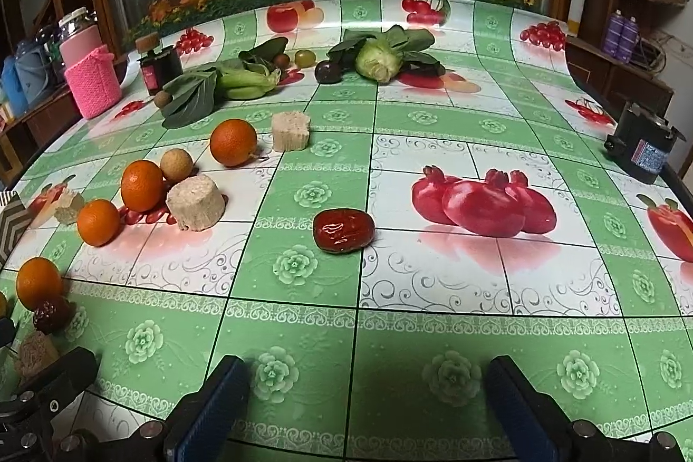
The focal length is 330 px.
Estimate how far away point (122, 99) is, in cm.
35.2
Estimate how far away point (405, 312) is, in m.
0.13
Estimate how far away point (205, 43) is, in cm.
39.5
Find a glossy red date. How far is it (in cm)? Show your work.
Pixel: (344, 230)
Edges: (313, 234), (375, 226)
Span in the image = √((375 − 313)² + (234 − 226)²) = 63 px
Physical span ≈ 2.8 cm
Distance = focal length × physical span ÷ span in the image = 330 × 2.8 ÷ 63 = 14.7 cm
